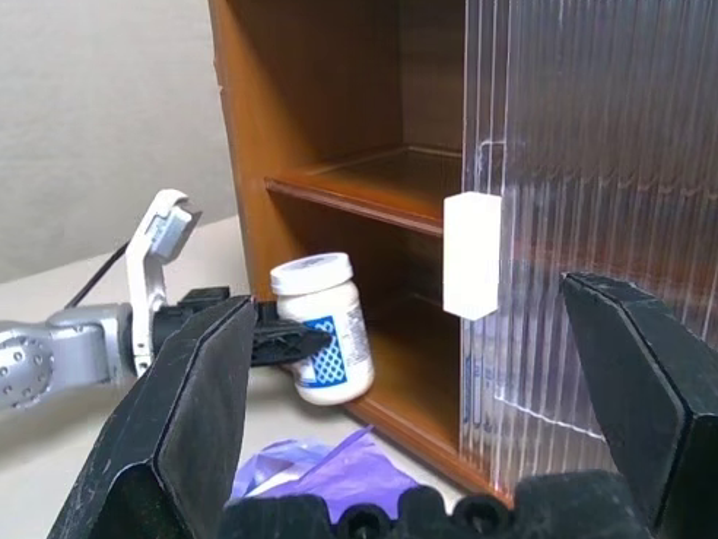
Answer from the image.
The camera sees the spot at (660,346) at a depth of 79 mm.
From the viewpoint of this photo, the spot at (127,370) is 353 mm away.
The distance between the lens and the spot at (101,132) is 836 mm.
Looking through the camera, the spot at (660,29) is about 192 mm away.
